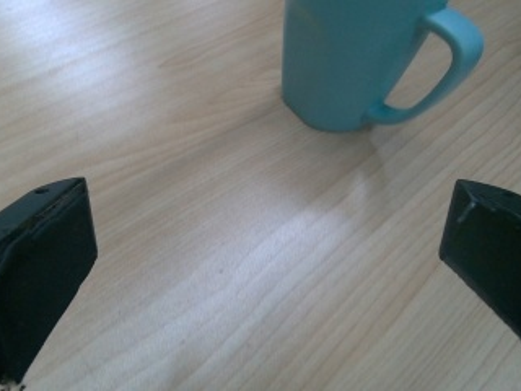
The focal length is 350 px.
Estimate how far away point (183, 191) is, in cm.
21.4
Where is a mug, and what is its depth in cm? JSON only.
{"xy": [354, 39], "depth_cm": 17.8}
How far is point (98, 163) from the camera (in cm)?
22.2
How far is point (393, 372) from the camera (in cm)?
16.7
